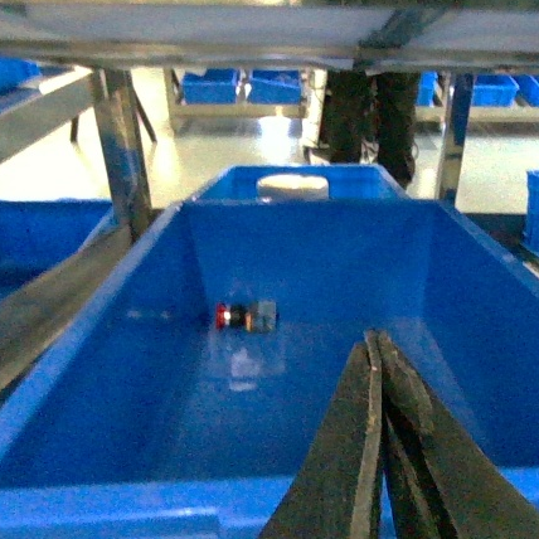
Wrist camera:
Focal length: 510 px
sideways and up-down fingertip shift to the big blue crate at x=159, y=425: Left 6 inches, down 13 inches.
